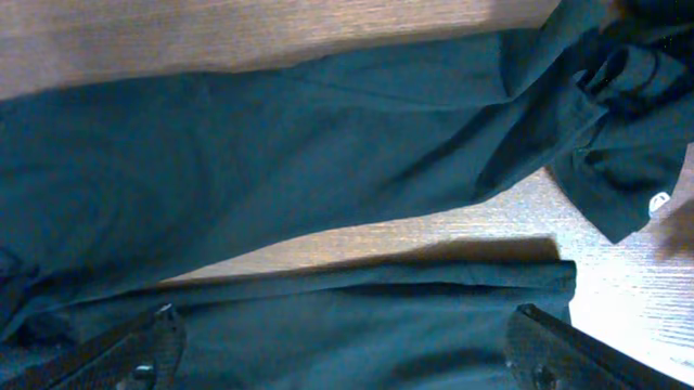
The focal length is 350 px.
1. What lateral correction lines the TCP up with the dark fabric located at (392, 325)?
Maybe 35 millimetres to the right.
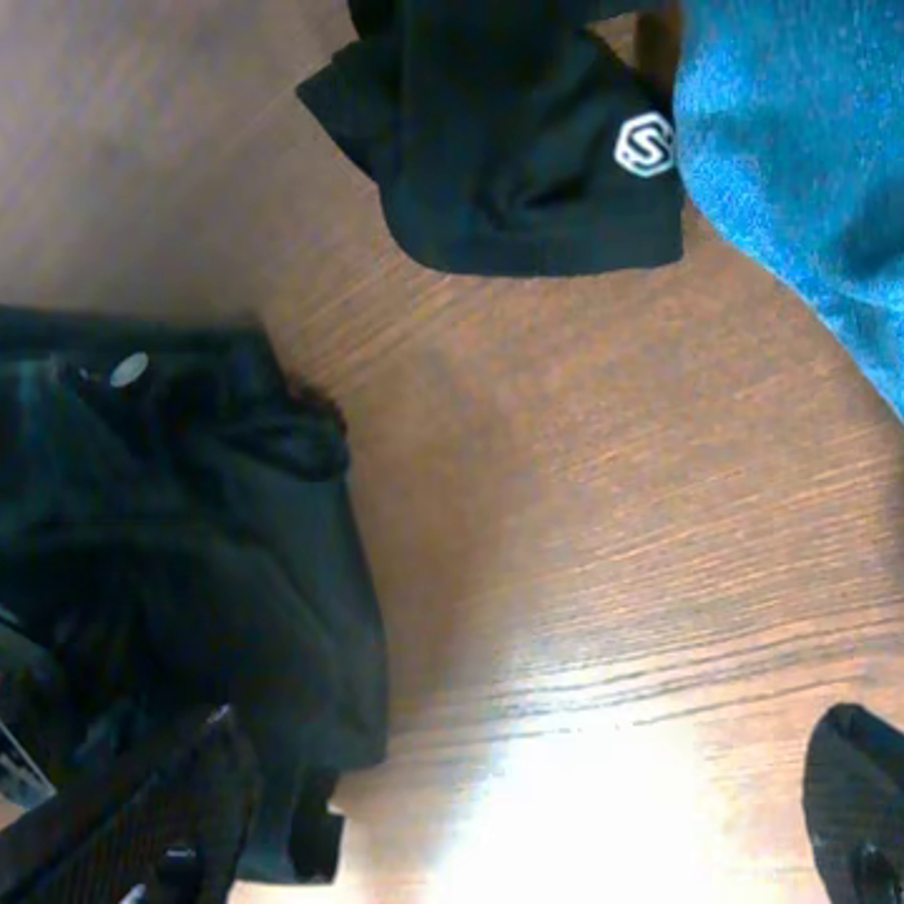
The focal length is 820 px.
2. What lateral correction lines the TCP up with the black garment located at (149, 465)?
Maybe 155 millimetres to the left.
